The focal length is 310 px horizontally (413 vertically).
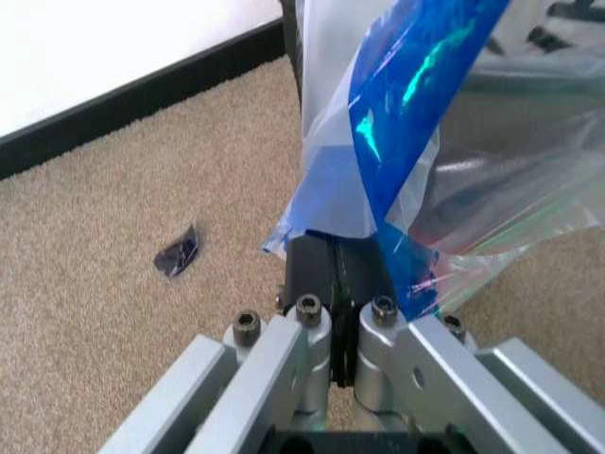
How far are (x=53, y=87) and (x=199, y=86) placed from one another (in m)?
0.202

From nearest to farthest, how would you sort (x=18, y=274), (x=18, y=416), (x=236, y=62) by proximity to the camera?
1. (x=18, y=416)
2. (x=18, y=274)
3. (x=236, y=62)

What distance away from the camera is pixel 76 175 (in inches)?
18.61

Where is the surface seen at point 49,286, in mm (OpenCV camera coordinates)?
(-329, 55, 398)

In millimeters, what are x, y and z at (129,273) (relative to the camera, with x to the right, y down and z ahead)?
(-223, 42, 395)

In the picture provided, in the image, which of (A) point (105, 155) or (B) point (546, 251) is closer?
(B) point (546, 251)

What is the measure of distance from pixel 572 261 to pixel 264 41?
1.562ft

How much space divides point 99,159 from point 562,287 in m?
0.634

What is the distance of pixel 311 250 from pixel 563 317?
343 mm

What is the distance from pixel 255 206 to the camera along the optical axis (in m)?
0.418

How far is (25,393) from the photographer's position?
0.341 meters

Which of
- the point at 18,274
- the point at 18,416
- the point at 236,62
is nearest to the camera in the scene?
the point at 18,416

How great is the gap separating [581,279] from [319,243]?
0.368m

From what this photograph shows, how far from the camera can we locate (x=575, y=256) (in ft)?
1.127

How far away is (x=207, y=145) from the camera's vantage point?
18.56 inches

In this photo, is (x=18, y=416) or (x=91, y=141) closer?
(x=18, y=416)

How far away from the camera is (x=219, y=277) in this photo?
380mm

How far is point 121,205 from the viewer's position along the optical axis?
1.447 ft

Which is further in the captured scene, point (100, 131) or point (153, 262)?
point (100, 131)

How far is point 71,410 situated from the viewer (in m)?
0.329

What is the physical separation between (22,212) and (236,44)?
0.374 metres

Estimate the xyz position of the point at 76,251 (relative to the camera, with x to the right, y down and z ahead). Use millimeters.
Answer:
(-308, 21, 416)

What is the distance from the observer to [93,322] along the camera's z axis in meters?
0.371
